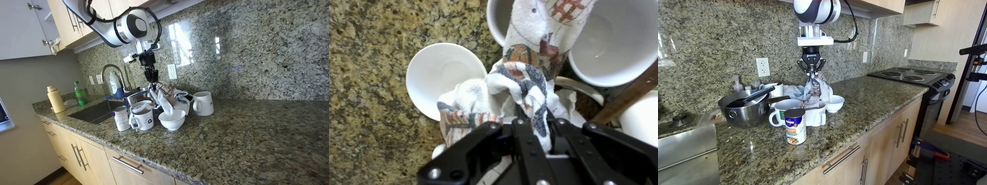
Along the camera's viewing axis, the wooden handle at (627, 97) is 25 centimeters out.
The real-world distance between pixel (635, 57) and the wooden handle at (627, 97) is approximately 6 centimeters.
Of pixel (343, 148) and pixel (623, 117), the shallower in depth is pixel (623, 117).
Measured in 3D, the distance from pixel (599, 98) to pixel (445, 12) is 27 centimeters.
